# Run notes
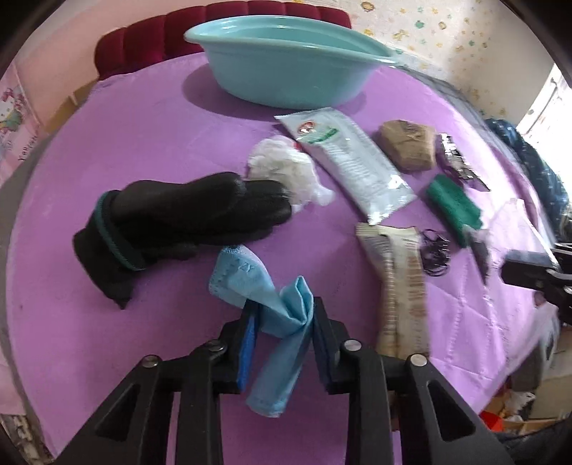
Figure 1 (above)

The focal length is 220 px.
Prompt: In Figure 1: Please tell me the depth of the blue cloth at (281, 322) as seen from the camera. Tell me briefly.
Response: 103 mm from the camera.

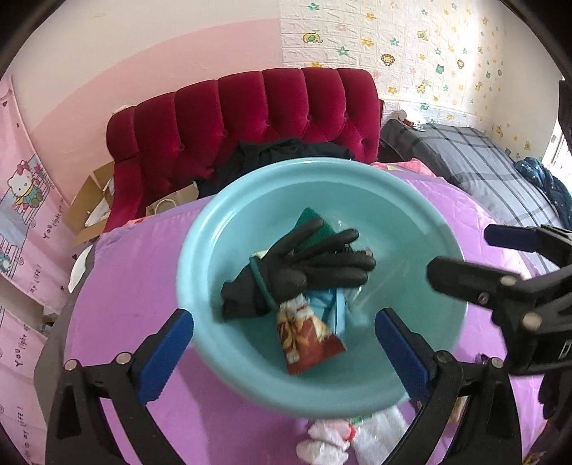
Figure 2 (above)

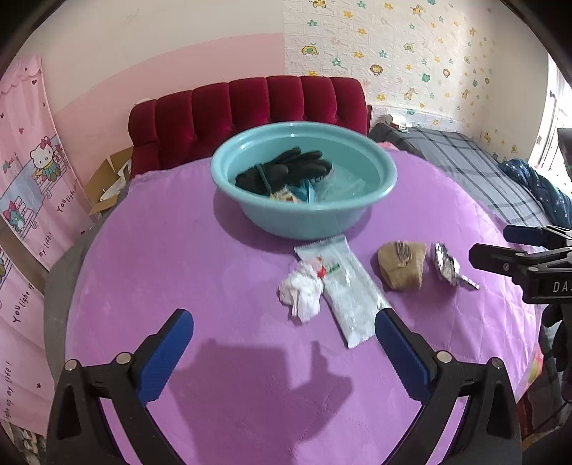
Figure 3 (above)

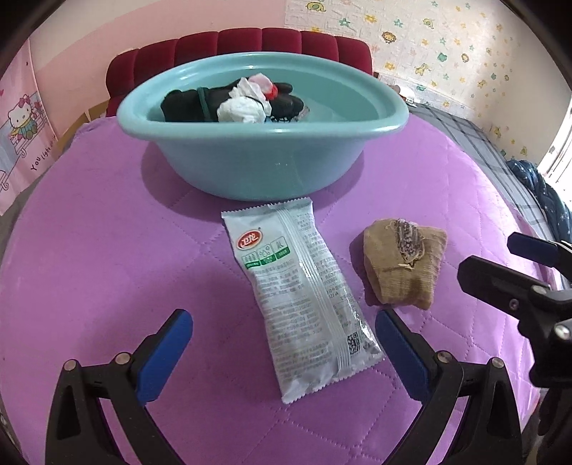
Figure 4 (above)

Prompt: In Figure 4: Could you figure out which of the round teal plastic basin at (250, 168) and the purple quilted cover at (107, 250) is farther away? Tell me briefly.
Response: The purple quilted cover, by depth.

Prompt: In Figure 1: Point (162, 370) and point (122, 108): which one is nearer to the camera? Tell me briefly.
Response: point (162, 370)

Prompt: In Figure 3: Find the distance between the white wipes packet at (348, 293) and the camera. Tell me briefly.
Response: Roughly 214 mm from the viewpoint.

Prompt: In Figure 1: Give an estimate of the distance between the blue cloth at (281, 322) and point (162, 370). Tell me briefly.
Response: 60 mm

